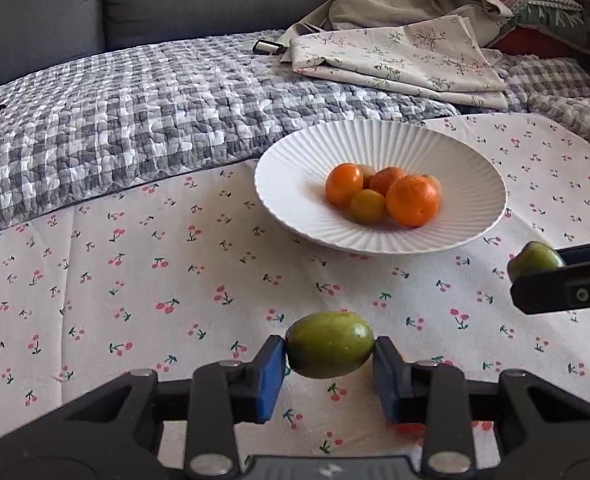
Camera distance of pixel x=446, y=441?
Roughly 0.06 meters
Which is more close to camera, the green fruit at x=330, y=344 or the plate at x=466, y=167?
The green fruit
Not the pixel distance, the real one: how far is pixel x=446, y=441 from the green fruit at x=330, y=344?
Roughly 0.07 meters
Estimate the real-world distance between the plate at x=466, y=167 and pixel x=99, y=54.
Roughly 0.76 meters
